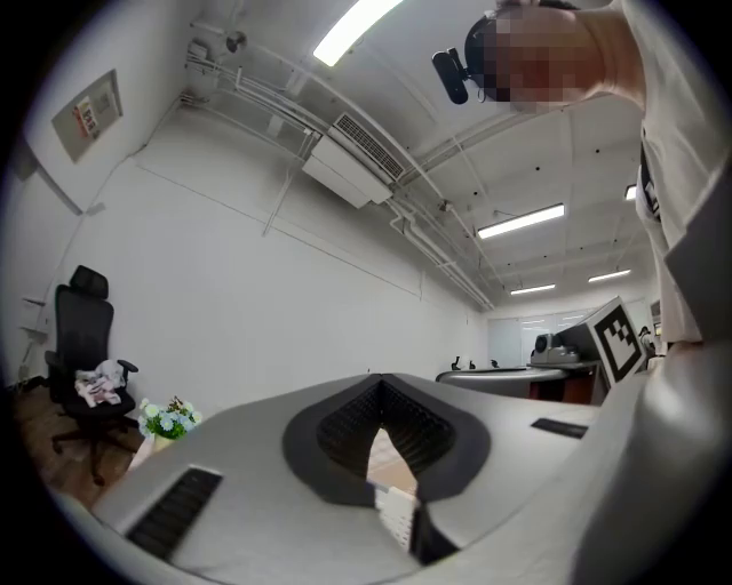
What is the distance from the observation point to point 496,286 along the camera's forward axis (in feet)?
14.163

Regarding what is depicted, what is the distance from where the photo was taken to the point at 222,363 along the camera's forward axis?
1061 millimetres

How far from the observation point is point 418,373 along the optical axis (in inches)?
99.35

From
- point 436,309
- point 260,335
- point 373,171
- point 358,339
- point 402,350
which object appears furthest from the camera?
point 436,309

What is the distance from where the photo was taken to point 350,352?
6.074ft

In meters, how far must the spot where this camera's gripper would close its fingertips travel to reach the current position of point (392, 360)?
2.311

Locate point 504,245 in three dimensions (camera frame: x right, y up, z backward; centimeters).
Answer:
(254.5, 89.6, -288.4)

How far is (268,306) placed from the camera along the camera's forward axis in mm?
1390

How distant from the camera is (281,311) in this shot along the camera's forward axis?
1.464m

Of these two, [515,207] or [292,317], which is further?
[515,207]

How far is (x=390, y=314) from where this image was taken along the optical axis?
2.336m

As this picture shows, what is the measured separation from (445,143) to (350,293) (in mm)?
2053

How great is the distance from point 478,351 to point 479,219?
3579mm

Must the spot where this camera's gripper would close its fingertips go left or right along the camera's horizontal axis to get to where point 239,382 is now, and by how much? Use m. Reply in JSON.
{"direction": "left", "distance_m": 1.143}

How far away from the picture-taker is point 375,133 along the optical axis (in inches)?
58.99

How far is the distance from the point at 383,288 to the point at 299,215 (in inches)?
54.43

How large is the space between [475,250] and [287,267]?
11.598 feet

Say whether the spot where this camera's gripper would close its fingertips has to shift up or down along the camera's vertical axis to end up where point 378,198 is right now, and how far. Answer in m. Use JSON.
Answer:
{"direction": "up", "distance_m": 1.100}

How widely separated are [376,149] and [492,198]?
1.858 m

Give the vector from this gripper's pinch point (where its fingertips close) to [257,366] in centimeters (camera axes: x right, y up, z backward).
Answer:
(-102.1, -60.1, -113.8)

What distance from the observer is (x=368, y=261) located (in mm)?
2231

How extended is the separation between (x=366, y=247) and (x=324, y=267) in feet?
2.283

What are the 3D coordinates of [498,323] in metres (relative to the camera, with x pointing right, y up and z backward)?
(3.397, -0.935, -4.172)

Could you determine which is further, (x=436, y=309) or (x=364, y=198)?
(x=436, y=309)

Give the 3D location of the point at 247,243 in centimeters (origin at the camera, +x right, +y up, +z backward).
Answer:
(-114.9, 41.9, -131.7)

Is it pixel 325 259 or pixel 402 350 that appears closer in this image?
pixel 325 259

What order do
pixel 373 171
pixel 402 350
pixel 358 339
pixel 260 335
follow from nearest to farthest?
1. pixel 260 335
2. pixel 373 171
3. pixel 358 339
4. pixel 402 350
